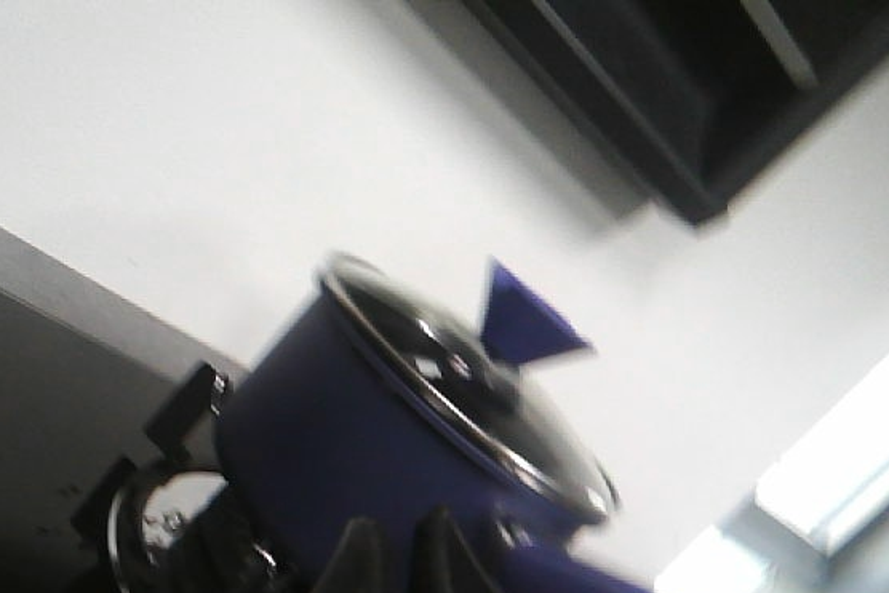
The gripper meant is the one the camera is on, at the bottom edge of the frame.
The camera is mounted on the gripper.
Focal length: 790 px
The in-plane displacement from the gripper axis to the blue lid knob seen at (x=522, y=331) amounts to 5.4cm to the right and 3.7cm down.
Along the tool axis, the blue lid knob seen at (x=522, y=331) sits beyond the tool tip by 21.8cm.
